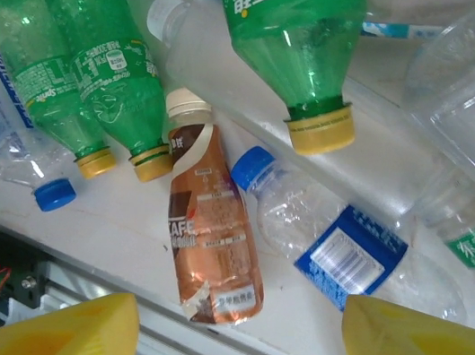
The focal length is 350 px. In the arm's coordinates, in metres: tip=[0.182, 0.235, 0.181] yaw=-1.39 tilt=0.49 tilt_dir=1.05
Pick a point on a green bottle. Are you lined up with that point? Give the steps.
Green bottle: at (294, 20)
Spot straight below the gripper: (319, 212)
Gap right in the image: about -0.002 m
Gap up in the image: about 0.090 m
Image right, in the arm's axes = (cos(yaw), sin(yaw)) = (cos(-1.39), sin(-1.39)) = (0.180, -0.984)
Image up, in the arm's axes = (-sin(yaw), cos(yaw)) = (0.984, 0.180)
Move = gap right * image right + gap up * image up = -0.002 * (0.180, -0.984) + 0.090 * (0.984, 0.180) = (0.088, 0.018) m
New position = tip + move = (0.182, 0.235) + (0.088, 0.018) = (0.270, 0.253) m
Distance to move = sqrt(0.088^2 + 0.018^2) = 0.090 m
Lined up (within 0.02 m)? 0.090 >= 0.02, so no
